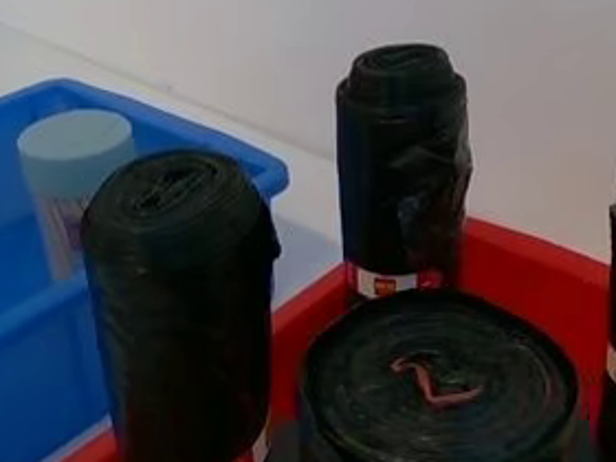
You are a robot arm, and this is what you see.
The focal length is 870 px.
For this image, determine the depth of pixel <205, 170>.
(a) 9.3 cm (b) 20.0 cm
b

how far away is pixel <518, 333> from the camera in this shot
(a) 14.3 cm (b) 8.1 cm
a

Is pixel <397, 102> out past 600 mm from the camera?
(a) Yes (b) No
b

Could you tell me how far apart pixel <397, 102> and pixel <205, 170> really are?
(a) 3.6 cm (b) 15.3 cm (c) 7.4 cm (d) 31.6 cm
c

